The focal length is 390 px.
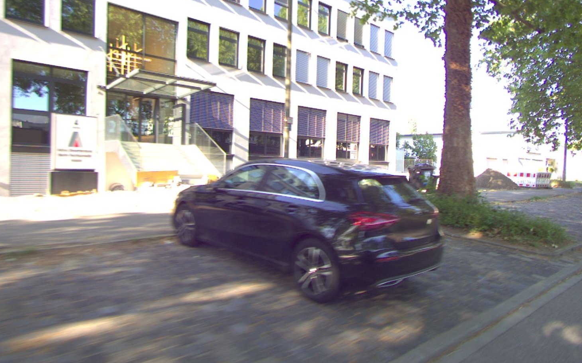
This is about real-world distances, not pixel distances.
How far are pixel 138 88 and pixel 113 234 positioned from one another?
41.2 feet

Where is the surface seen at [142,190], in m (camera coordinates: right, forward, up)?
(-4.77, 12.48, -0.28)

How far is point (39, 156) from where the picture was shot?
14669 mm

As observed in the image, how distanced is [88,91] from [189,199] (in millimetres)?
12435

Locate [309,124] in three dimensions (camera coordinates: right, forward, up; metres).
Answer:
(1.14, 24.64, 3.44)

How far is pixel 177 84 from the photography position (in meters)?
15.7

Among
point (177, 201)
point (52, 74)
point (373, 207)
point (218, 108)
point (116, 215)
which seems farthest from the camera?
point (218, 108)

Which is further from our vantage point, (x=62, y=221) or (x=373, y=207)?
(x=62, y=221)

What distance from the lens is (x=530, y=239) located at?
7.36 metres

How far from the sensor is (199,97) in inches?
755

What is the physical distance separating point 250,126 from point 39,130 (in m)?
10.1

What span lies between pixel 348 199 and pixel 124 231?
3.93 metres

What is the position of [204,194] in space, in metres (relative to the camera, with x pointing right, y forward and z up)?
(-1.23, 5.58, -0.18)

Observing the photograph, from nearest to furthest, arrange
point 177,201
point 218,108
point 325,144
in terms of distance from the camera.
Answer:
point 177,201, point 218,108, point 325,144

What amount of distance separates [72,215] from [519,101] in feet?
87.5

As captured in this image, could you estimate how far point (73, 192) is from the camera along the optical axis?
1138 centimetres

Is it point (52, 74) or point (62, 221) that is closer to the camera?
point (62, 221)

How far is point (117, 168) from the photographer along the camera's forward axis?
17.1 meters

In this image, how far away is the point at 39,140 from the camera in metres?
14.8

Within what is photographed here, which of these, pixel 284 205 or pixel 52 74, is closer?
pixel 284 205

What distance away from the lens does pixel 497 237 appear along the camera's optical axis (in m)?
7.47

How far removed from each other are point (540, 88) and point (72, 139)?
23868 millimetres

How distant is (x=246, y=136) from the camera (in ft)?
69.3
